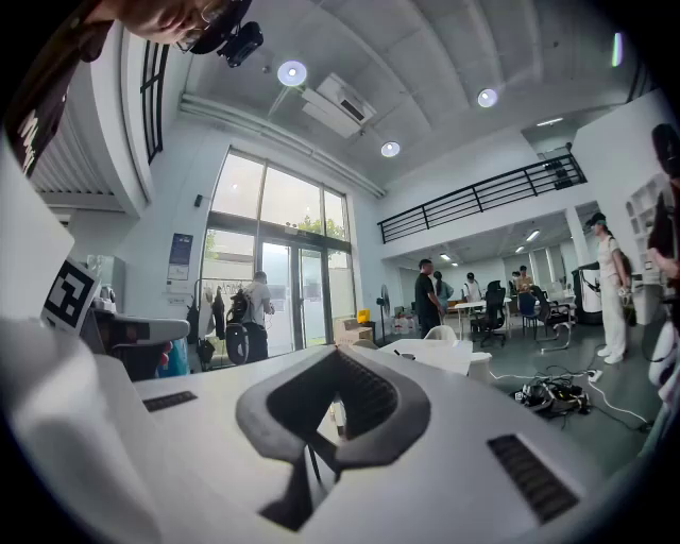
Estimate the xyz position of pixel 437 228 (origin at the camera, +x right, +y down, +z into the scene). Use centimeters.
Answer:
(238.8, -97.9, 356.9)

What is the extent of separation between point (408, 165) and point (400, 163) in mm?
333

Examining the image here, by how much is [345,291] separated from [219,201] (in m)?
3.366

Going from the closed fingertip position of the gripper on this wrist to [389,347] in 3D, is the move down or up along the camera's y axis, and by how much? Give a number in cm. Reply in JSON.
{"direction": "down", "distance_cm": 55.5}

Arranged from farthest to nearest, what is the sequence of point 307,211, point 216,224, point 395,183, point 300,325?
point 395,183 > point 307,211 > point 300,325 > point 216,224

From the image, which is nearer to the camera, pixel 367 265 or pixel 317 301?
pixel 317 301

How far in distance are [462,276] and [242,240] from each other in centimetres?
708.3

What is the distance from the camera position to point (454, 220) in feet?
10.721

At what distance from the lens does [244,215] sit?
2639 millimetres

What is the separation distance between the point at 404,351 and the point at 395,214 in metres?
4.359

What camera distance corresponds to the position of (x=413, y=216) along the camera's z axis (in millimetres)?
4141

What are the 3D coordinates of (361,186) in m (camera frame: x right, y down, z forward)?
(0.632, -2.507, 4.559)

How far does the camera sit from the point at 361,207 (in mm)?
4597

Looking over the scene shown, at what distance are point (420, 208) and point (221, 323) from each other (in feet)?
16.249

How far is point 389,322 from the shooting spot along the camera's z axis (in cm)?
408.1

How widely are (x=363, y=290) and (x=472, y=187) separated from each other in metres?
3.709

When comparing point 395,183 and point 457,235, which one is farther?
point 395,183

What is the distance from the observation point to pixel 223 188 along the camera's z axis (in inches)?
94.66

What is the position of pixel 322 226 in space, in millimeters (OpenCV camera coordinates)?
(-465, -1035, 3895)

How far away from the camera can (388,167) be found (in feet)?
15.587

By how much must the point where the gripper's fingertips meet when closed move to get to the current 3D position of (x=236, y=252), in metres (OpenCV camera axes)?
(-1.803, -0.329, 2.366)

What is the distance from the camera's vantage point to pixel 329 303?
11.609ft

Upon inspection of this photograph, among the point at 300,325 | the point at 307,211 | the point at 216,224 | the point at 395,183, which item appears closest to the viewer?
the point at 216,224

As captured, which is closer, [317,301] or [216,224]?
[216,224]

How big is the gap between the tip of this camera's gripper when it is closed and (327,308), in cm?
349.1

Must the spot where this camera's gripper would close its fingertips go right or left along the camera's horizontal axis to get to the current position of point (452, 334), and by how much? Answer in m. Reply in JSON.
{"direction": "right", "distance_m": 1.015}

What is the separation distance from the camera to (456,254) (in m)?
4.553
